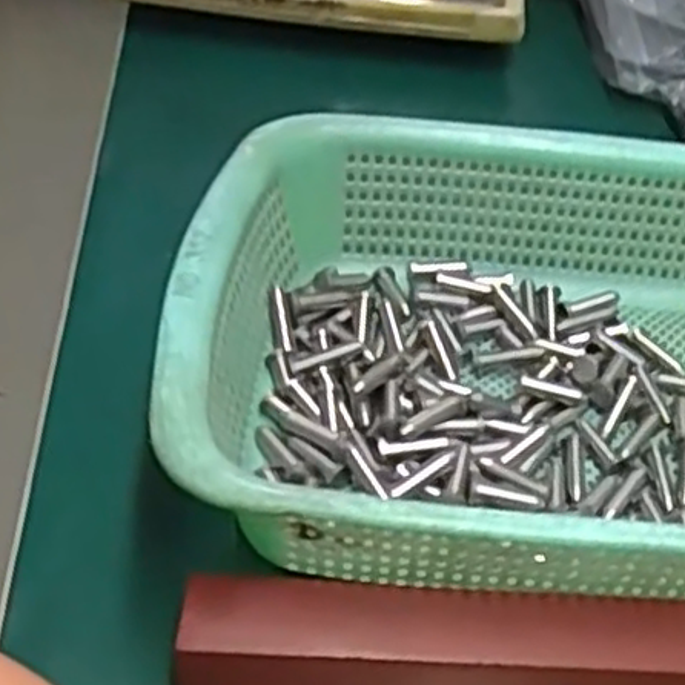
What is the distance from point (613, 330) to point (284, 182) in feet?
0.528

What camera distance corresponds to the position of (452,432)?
38.9cm

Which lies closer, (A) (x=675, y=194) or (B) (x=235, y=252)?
(B) (x=235, y=252)

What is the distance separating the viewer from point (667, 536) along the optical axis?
27.8 centimetres

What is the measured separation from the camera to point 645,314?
457mm

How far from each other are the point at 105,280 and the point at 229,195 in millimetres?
137

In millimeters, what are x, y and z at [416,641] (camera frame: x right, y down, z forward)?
(23, 90, 299)

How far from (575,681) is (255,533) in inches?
4.41

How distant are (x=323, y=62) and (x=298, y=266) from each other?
0.739 feet

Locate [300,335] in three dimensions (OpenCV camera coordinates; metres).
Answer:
(-0.017, -0.003, 0.423)

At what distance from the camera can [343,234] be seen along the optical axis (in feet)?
1.513

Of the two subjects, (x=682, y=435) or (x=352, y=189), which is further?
(x=352, y=189)

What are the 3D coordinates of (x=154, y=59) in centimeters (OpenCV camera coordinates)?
(-11.2, -17.3, 62.0)

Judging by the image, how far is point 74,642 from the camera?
344mm

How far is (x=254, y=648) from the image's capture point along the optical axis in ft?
0.977

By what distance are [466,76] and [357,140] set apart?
0.775 ft

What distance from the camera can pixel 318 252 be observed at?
0.458 metres

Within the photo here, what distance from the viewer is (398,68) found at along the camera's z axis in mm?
636

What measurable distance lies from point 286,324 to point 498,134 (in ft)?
0.416

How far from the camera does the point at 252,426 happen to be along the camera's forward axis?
392 mm
